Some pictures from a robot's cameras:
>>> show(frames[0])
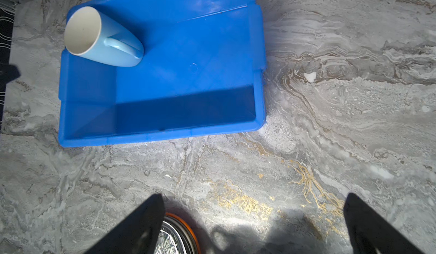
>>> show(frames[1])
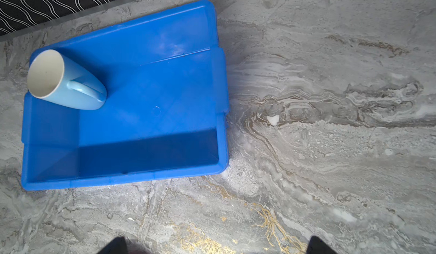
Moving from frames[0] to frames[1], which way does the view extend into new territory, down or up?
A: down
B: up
B
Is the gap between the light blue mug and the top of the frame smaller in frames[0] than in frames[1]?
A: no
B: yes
B
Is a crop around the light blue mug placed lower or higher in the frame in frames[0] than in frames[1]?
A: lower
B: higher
B
